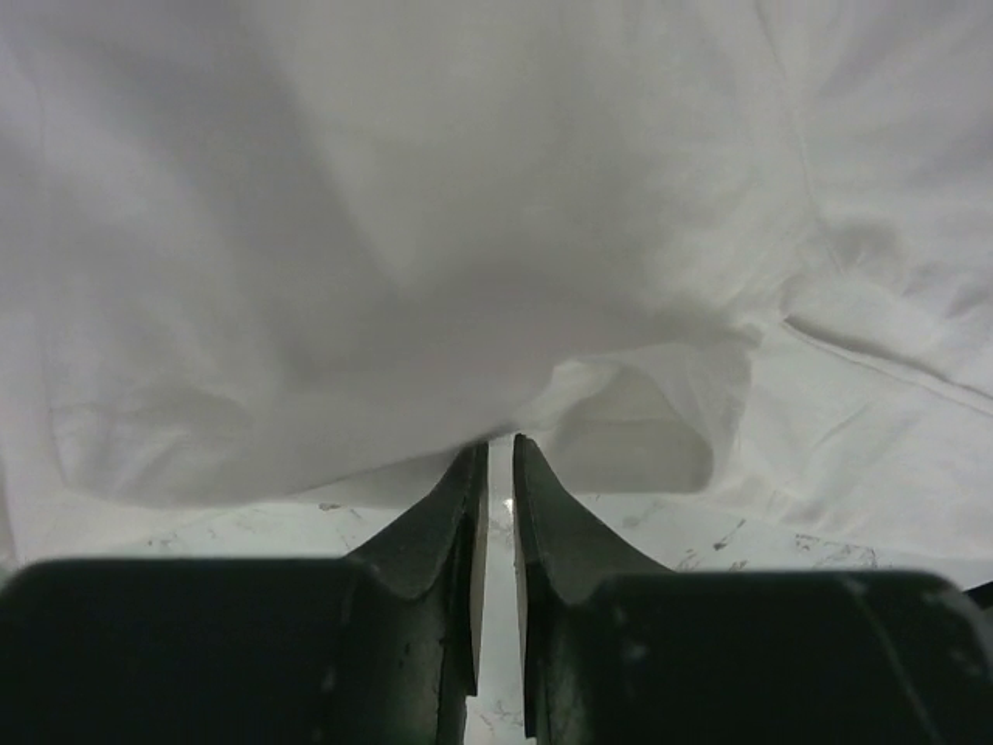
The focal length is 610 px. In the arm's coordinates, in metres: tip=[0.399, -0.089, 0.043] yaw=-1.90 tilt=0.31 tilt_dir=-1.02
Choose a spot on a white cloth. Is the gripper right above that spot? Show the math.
White cloth: pixel (321, 241)
Where the gripper would land: (480, 387)
Error right in the image ~ -0.035 m
Error up in the image ~ 0.046 m
Image right, in the arm's axes = (cos(yaw), sin(yaw)) = (cos(-1.90), sin(-1.90)) = (-0.323, -0.946)
Image up, in the arm's axes = (-sin(yaw), cos(yaw)) = (0.946, -0.323)
Move = error right * image right + error up * image up = -0.035 * (-0.323, -0.946) + 0.046 * (0.946, -0.323) = (0.055, 0.018) m
New position = tip + move = (0.399, -0.089) + (0.055, 0.018) = (0.454, -0.071) m
Distance to move = sqrt(0.055**2 + 0.018**2) = 0.058 m
Lined up (within 0.02 m)? 0.058 >= 0.02, so no
